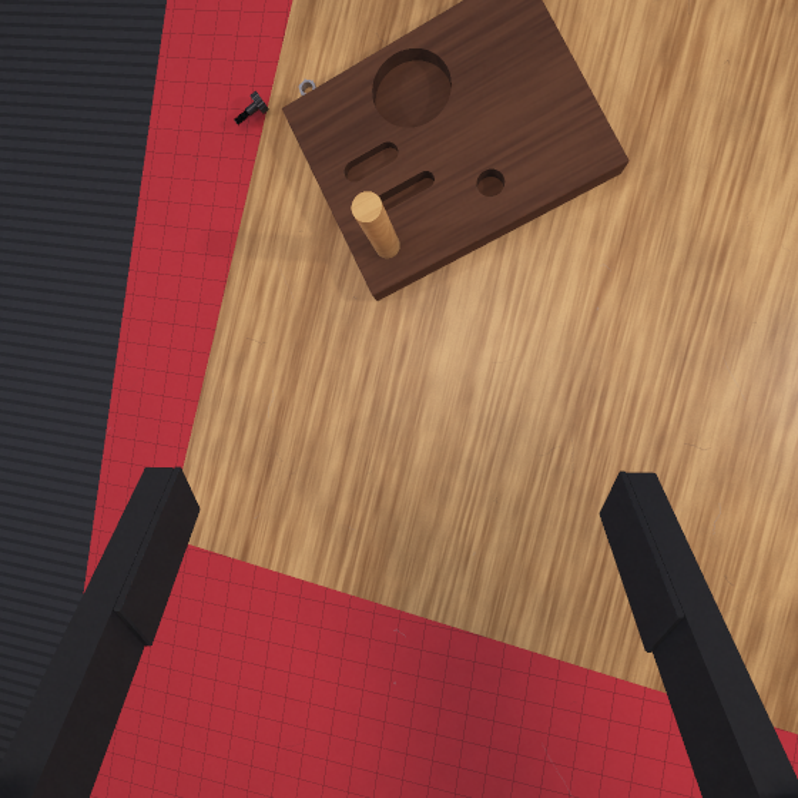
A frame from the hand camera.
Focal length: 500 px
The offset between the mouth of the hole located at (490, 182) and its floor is 1 centimetre.
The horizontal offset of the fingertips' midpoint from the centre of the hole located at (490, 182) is 14 centimetres.
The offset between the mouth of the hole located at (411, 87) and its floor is 1 centimetre.
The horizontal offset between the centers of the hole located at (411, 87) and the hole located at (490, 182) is 7 centimetres.
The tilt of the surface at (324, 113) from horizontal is 0 deg.
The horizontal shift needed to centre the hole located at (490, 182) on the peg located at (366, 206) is 7 centimetres.
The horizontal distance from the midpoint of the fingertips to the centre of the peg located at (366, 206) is 11 centimetres.
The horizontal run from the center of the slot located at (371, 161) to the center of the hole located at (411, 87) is 5 centimetres.
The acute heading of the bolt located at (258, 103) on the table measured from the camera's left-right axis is 36 deg.
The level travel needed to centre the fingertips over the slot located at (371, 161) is 16 centimetres.
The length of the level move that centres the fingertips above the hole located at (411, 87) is 20 centimetres.
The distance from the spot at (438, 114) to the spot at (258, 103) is 11 centimetres.
